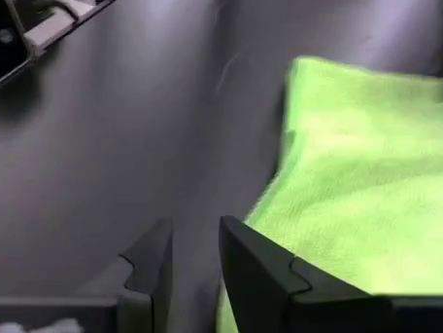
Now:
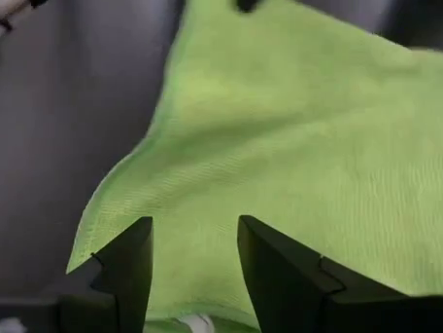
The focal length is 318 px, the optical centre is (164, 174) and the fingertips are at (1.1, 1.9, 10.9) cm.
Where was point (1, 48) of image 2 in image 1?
[66, 43]
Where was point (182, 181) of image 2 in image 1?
[323, 213]
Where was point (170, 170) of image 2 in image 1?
[309, 201]
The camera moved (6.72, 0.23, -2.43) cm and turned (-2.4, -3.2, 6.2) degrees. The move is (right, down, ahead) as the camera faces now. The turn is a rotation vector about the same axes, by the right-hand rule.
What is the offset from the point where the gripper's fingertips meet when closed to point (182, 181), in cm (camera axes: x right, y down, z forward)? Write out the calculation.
Same point in image 1: (323, 213)
Lens distortion: small
Corrected for the turn = (323, 213) rotated by (2.4, 3.2, -6.2) degrees = (348, 182)
Disparity in x = 348 - 182 = 166 px
Pixels from centre = 348 - 164 = 184 px
Depth = (focal length * move right - pixels from centre * move ahead) / disparity = (318 * 6.72 - 184 * (-2.43)) / 166 = (2136.96 - (-447.12)) / 166 = 2584.08 / 166 = 15.6 cm
Right of the camera = (x - centre x) * depth / focal length = (182 - 164) * 15.6 / 318 = 0.9 cm
Down from the camera = (y - centre y) * depth / focal length = (181 - 174) * 15.6 / 318 = 0.3 cm
Offset = (right, down, depth) - fingertips = (0.9, 0.3, 15.6) - (1.1, 1.9, 10.9) = (-0.2, -1.6, 4.7) cm
Between the fingers? no
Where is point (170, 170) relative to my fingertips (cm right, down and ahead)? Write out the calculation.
Same point in image 1: (309, 201)
Lens distortion: small
Corrected for the turn = (309, 201) rotated by (2.4, 3.2, -6.2) degrees = (332, 171)
Disparity in x = 332 - 170 = 162 px
Pixels from centre = 332 - 164 = 168 px
Depth = (focal length * move right - pixels from centre * move ahead) / disparity = (318 * 6.72 - 168 * (-2.43)) / 162 = (2136.96 - (-408.24)) / 162 = 2545.2 / 162 = 15.7 cm
Right of the camera = (x - centre x) * depth / focal length = (170 - 164) * 15.7 / 318 = 0.3 cm
Down from the camera = (y - centre y) * depth / focal length = (170 - 174) * 15.7 / 318 = -0.2 cm
Offset = (right, down, depth) - fingertips = (0.3, -0.2, 15.7) - (1.1, 1.9, 10.9) = (-0.8, -2.1, 4.8) cm
Between the fingers? no
